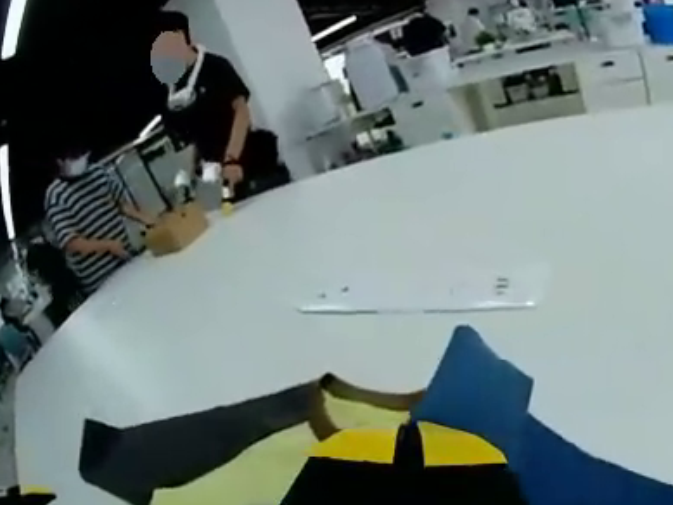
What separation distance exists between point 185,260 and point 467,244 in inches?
33.79

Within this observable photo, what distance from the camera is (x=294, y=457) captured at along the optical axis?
27.0 cm

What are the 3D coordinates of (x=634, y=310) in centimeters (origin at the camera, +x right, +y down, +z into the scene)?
(23.8, 4.9, 22.3)

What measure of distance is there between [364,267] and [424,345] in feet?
0.63

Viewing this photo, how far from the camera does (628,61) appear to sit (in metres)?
1.28

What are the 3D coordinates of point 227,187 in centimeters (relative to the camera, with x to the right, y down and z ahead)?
(-43.9, -25.3, 140.3)

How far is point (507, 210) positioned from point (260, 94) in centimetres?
249.2

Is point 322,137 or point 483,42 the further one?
point 483,42

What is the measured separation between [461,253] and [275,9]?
3.18 m

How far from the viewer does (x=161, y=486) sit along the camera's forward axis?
299 millimetres

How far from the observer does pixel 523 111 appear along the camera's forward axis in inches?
141.01

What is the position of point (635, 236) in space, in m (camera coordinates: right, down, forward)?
(0.305, -0.018, 0.285)

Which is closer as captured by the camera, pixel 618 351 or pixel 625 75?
pixel 618 351

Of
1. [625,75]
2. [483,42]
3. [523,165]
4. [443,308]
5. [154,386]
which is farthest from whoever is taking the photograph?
[483,42]

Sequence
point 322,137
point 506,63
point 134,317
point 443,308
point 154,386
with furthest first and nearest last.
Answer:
point 322,137 → point 506,63 → point 134,317 → point 154,386 → point 443,308

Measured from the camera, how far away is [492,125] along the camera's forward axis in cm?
268.7

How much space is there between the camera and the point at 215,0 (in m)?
2.22

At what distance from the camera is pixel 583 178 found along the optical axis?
42.5 cm

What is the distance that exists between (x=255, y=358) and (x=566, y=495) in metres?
0.36

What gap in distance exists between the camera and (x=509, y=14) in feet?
13.58

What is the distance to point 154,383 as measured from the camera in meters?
0.50

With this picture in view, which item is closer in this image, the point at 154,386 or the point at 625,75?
the point at 154,386

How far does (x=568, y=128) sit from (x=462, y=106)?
5.643 ft
